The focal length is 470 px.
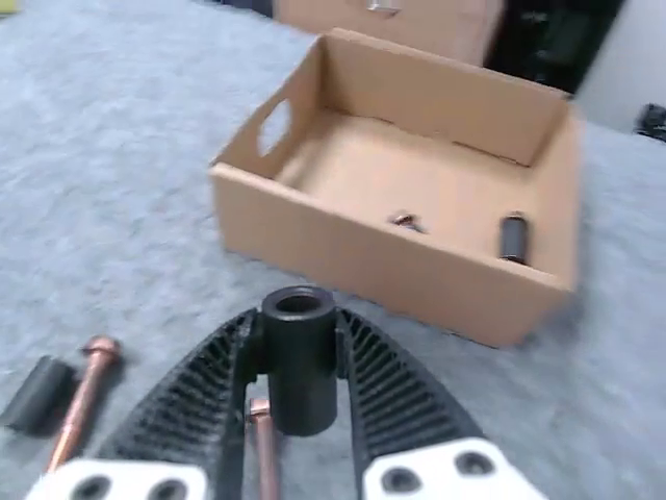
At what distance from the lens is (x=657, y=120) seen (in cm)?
109.1

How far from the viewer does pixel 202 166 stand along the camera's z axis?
12.92 inches

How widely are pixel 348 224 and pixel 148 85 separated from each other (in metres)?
0.247

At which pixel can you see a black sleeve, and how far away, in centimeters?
(300,359), 12.3 centimeters

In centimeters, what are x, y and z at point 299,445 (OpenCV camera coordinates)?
(-1.3, 9.3, 22.1)

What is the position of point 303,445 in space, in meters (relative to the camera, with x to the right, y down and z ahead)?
(-0.011, 0.094, 0.221)

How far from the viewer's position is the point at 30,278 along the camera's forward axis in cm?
26.7

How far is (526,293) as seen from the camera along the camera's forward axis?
8.68 inches

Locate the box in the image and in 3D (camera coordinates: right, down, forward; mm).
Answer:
(343, 250), at (9, 3, 253)

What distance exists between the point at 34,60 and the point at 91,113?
10.1 centimetres

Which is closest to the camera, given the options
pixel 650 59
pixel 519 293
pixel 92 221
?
pixel 519 293

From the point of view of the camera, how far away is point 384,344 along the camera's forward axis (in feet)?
0.367

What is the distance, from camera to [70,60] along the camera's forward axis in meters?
0.407

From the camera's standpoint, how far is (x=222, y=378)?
4.03 inches

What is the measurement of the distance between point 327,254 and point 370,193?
8.0 cm

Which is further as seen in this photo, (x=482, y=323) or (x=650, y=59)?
(x=650, y=59)

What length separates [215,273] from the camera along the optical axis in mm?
276

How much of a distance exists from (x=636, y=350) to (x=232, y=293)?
22.7 cm

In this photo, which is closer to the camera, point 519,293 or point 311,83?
point 519,293
